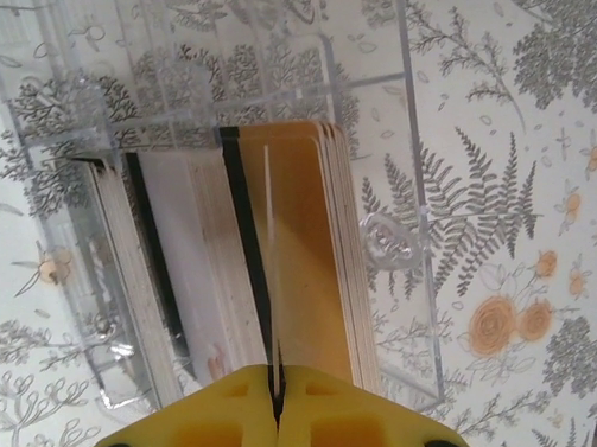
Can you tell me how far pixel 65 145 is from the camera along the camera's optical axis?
171 mm

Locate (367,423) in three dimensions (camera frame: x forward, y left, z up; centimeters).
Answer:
(7.2, -1.0, -3.1)

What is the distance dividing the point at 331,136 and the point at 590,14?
27.3 centimetres

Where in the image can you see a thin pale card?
(270, 196)

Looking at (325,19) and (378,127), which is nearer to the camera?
(325,19)

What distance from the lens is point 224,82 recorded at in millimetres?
195

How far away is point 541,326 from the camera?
1.069 ft

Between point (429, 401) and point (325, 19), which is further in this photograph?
point (429, 401)

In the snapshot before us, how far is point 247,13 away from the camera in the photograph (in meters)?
0.194

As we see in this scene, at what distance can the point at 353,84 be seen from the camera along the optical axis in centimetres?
22.4

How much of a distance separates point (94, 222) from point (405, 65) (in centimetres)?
16.7

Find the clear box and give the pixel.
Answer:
(184,36)

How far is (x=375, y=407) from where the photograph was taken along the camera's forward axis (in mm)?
74

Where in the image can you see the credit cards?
[303,249]

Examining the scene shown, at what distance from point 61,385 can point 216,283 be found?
0.103 metres

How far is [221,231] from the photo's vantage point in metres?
0.133

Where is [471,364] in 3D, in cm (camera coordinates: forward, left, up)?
(30.1, -10.9, -8.9)

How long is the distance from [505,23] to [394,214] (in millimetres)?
125

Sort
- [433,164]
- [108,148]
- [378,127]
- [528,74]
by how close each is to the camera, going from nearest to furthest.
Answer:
[108,148] < [378,127] < [433,164] < [528,74]

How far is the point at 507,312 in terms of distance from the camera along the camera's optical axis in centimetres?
30.7
